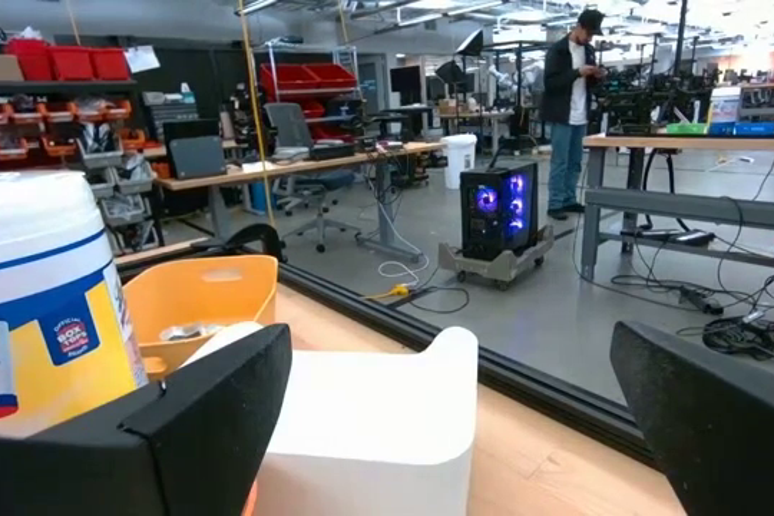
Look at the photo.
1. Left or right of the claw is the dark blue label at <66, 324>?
left
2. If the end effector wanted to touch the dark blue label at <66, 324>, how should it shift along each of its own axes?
left 132 millimetres, down 24 millimetres, forward 51 millimetres
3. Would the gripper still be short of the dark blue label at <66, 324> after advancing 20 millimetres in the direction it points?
yes
